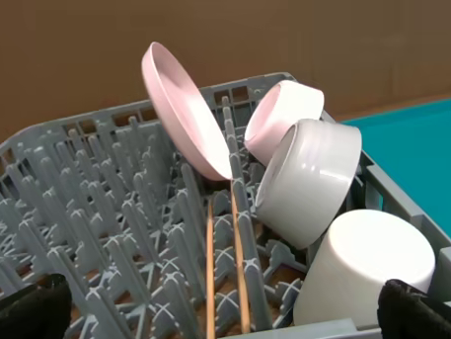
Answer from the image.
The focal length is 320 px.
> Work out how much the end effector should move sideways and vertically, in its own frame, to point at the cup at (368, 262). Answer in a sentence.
The alignment correction needed for the cup at (368, 262) in the gripper's frame is 76 mm to the right and 41 mm down.
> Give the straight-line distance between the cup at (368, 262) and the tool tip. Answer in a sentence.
Distance from the claw tips to the cup at (368, 262) is estimated at 106 mm.
